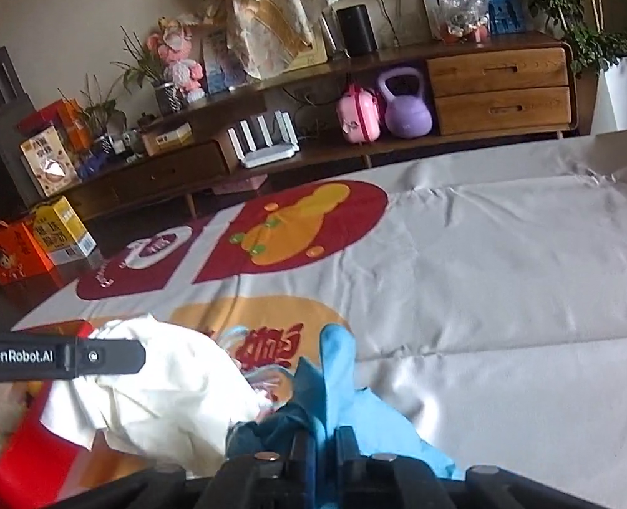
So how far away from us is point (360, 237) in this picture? about 48.8 centimeters
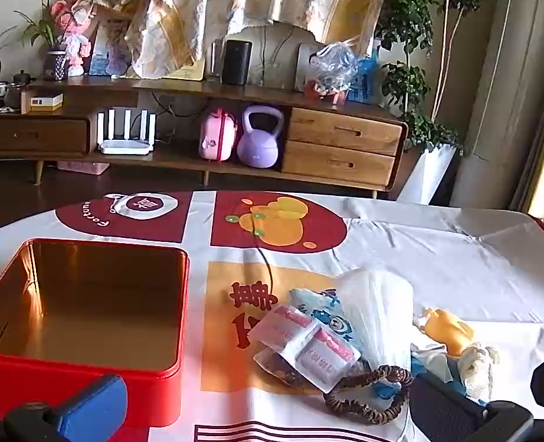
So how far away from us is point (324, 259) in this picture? about 60.6 centimeters
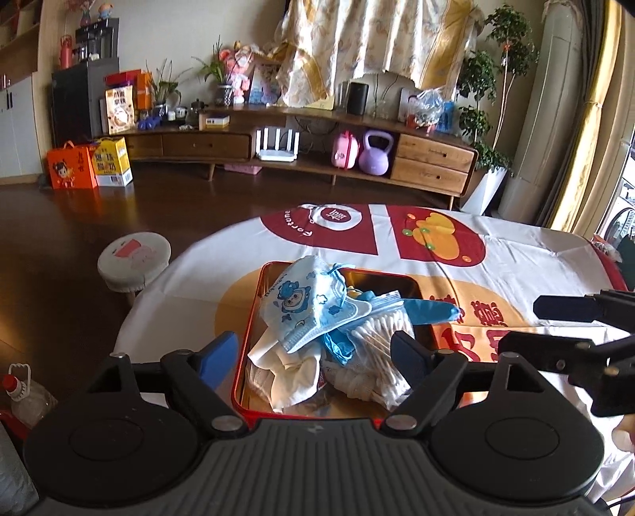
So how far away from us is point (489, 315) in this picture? about 39.0 centimeters
